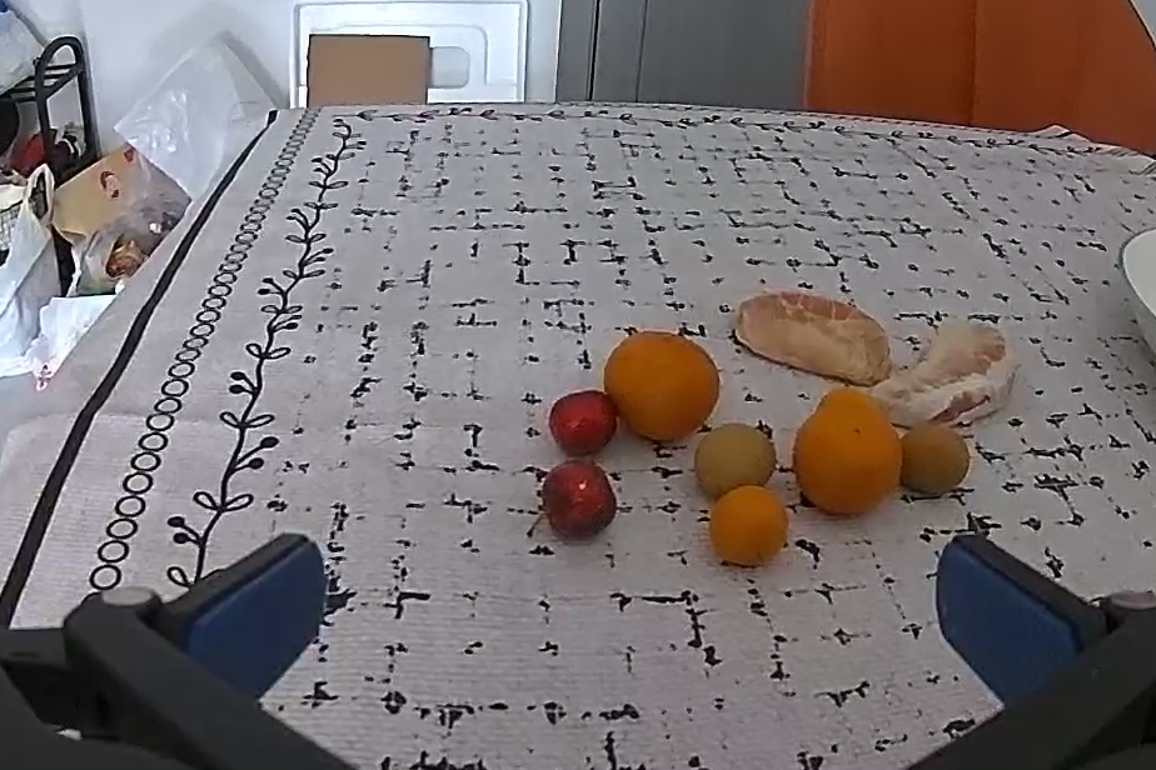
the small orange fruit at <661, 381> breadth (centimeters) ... 3.7
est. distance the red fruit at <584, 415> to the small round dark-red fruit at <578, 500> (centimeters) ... 4.2
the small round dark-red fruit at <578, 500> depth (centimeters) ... 28.5
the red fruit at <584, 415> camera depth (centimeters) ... 32.0
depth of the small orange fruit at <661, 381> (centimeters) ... 32.4
